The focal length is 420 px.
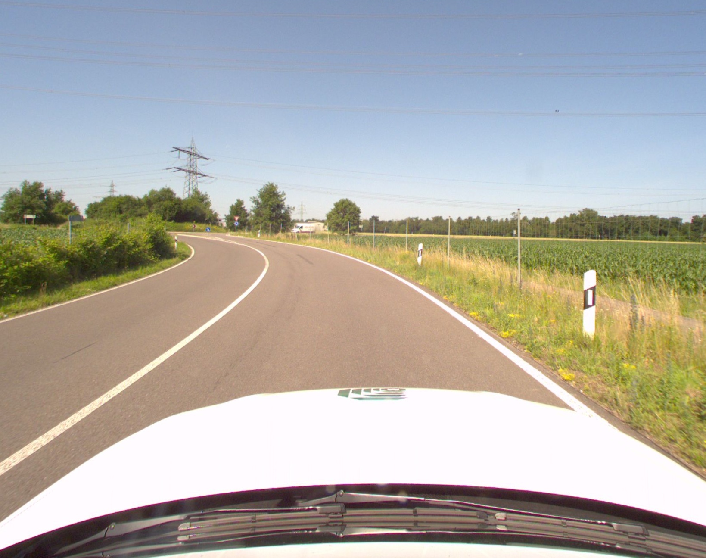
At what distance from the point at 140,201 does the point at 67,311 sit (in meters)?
71.1

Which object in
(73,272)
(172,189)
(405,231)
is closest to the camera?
(73,272)

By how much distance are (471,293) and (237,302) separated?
5198 millimetres

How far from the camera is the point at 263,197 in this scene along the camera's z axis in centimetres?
6975

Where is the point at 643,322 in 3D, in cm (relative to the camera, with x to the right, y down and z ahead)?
(358, 52, 511)

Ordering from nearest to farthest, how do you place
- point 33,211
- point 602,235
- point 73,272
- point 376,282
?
point 602,235
point 376,282
point 73,272
point 33,211

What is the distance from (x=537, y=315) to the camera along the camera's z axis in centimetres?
685

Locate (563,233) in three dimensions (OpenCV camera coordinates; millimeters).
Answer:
(3641, -780, 7055)

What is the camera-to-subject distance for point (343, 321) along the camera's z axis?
7.26 meters

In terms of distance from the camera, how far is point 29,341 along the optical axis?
22.2 ft

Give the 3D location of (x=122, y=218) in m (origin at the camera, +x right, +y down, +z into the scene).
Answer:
(-36.48, -9.62, 67.14)

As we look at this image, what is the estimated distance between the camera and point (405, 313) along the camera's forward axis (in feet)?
25.4

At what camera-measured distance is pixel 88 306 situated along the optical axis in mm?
10061

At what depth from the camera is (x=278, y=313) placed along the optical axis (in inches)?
316

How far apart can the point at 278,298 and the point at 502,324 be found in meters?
5.33

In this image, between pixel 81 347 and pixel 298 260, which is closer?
pixel 81 347

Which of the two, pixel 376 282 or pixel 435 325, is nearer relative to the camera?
pixel 435 325

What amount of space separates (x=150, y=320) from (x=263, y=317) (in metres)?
2.11

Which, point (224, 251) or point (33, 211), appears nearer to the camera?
point (224, 251)

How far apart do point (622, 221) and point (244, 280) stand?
10860 millimetres

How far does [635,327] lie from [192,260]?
22.5 m

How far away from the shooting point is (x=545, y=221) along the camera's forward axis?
300 inches

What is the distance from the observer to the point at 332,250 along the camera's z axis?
2830 centimetres
